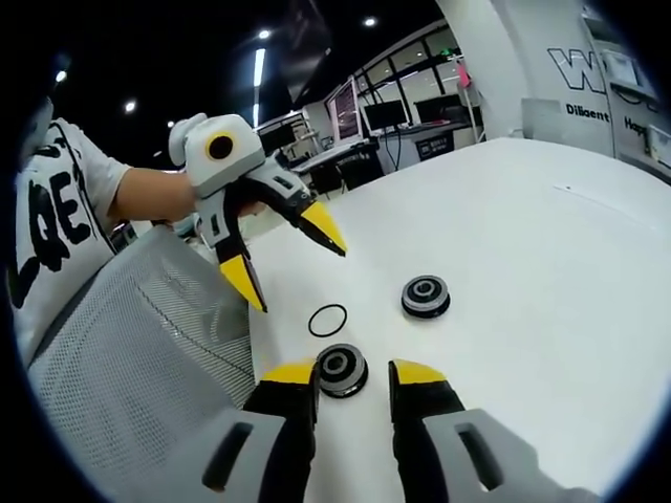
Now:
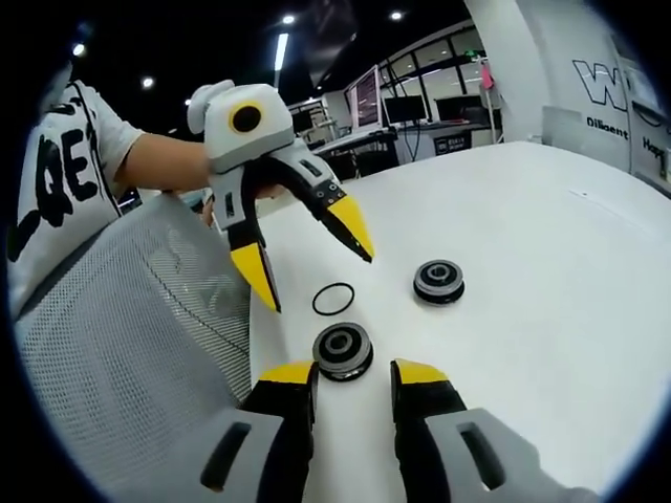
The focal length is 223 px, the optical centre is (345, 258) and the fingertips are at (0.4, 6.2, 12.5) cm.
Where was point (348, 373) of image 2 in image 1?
[346, 390]
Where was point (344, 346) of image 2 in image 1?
[340, 366]
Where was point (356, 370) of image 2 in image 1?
[354, 387]
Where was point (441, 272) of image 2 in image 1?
[427, 288]
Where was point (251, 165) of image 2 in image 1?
[230, 187]
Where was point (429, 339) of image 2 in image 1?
[419, 351]
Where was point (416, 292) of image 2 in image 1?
[404, 309]
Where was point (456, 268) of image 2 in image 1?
[441, 283]
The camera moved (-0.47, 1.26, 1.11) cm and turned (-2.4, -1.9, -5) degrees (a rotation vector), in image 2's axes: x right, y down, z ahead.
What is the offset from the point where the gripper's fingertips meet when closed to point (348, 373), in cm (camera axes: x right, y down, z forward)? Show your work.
In image 1: (346, 390)
Lens distortion: too large to triangulate
Depth ≈ 13.3 cm
Right of the camera ≈ 0.2 cm
Down from the camera ≈ 7.6 cm
Offset = (right, down, depth) - fingertips = (0.2, 7.6, 13.3) - (0.4, 6.2, 12.5) = (-0.2, 1.4, 0.8) cm
Between the fingers? maybe
